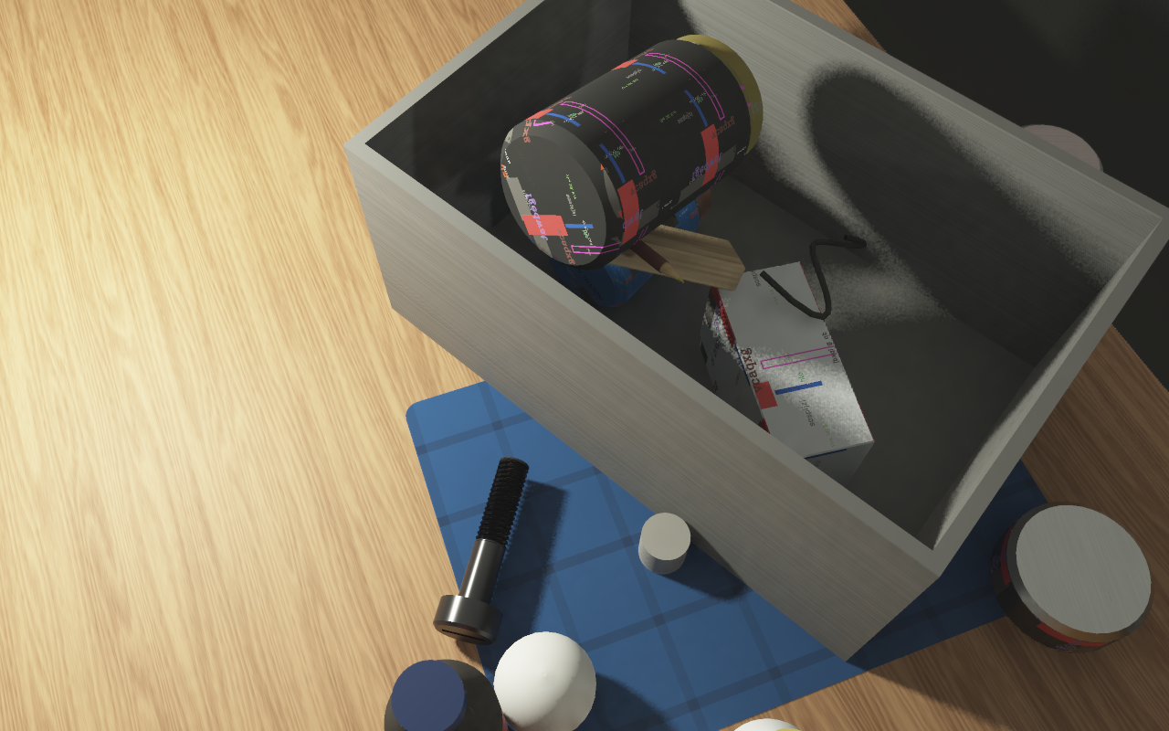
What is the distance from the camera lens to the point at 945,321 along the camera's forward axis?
69.2cm

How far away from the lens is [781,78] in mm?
646

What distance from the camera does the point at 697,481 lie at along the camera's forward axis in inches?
21.25

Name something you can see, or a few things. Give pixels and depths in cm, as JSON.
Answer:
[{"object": "bolt", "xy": [484, 563], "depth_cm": 57.6}]

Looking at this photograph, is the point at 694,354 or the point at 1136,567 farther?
the point at 694,354

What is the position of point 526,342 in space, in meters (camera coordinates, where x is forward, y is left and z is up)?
(0.567, 0.034, 0.013)

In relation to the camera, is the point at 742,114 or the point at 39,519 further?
the point at 39,519

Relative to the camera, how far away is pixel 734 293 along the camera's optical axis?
0.61 meters

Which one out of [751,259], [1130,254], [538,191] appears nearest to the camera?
[538,191]

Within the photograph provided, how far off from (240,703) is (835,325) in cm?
45.3

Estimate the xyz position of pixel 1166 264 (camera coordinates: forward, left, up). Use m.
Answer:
(1.006, -0.597, 0.104)

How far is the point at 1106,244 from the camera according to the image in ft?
1.85

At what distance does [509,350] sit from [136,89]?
0.43 meters

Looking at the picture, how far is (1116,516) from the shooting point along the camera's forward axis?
626mm

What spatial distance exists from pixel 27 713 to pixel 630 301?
0.45 m

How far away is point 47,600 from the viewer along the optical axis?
1.942 ft

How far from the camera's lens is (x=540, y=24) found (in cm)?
61.6

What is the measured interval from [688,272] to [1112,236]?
24.1 centimetres
